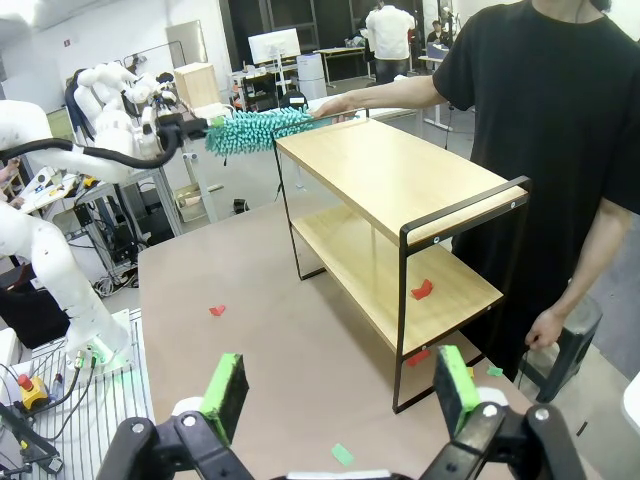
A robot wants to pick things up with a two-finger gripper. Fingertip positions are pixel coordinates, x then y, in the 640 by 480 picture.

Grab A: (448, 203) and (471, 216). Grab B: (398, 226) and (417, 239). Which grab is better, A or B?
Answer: A

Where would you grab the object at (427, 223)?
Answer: [[452, 197], [480, 217]]

